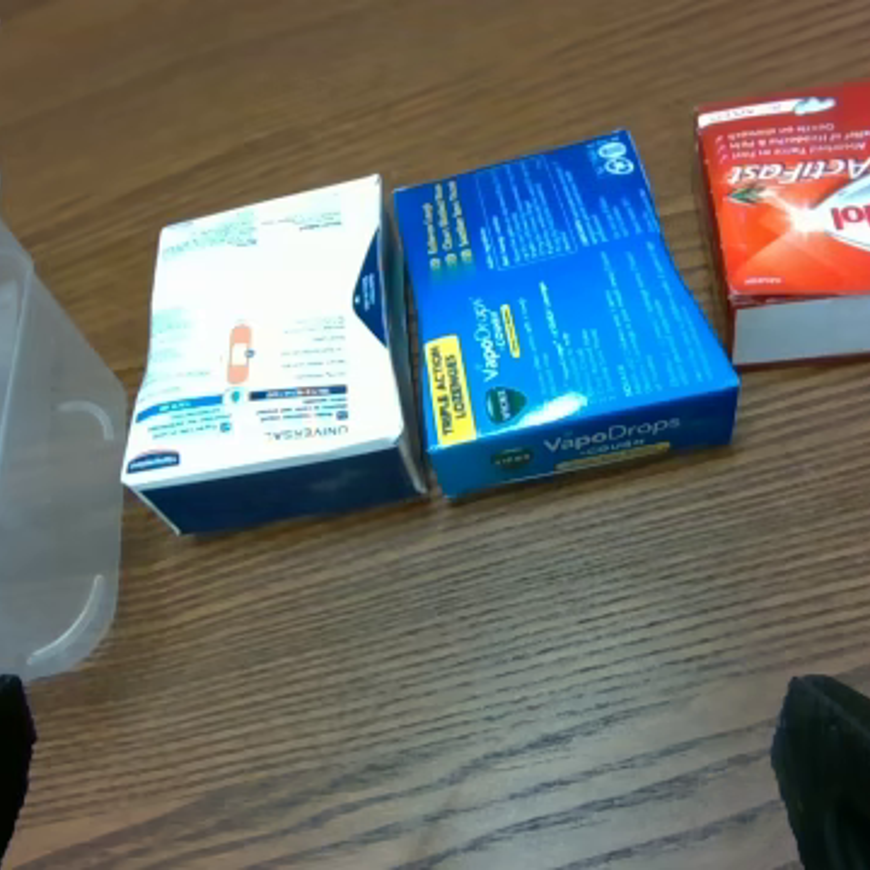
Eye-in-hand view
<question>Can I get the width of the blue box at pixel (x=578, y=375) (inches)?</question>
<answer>2.9</answer>
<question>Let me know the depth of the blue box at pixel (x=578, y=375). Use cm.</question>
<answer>20.7</answer>
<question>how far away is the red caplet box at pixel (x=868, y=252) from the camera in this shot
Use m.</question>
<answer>0.206</answer>
